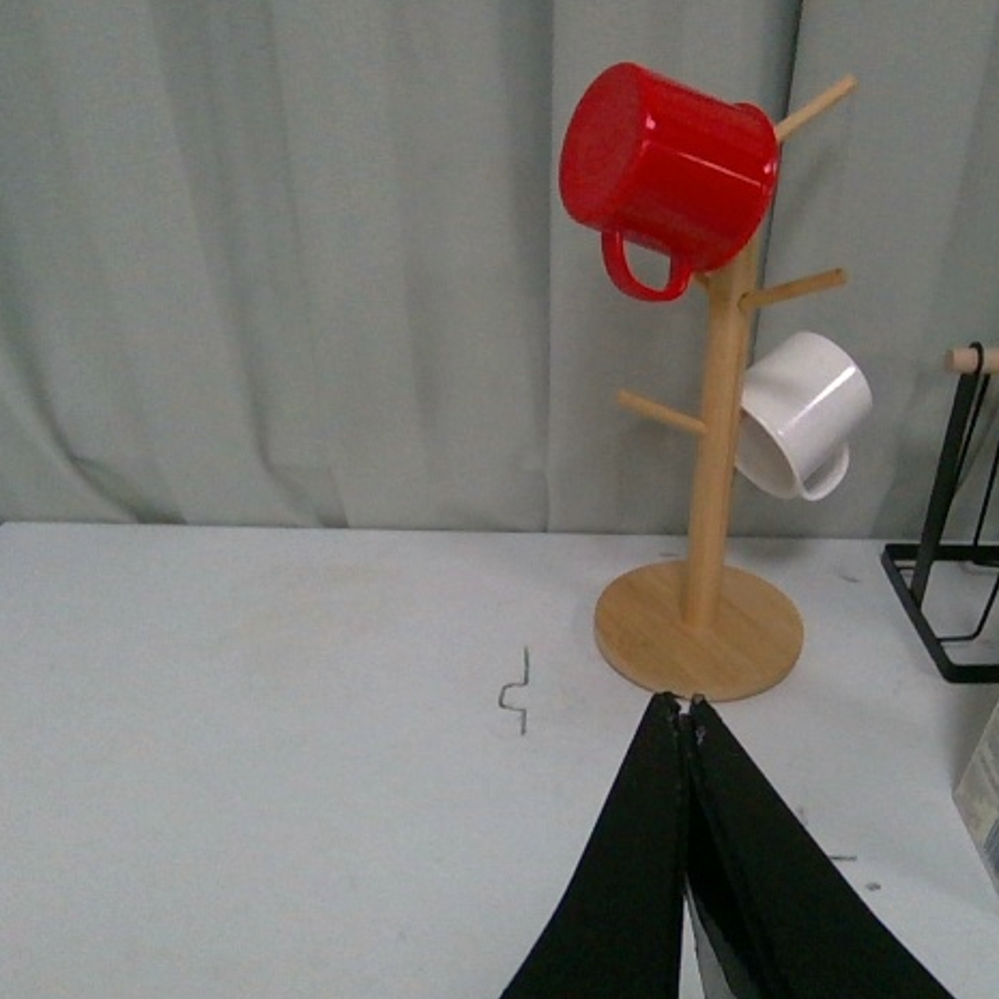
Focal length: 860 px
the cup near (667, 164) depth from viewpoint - 0.338m
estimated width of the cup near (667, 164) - 0.090m
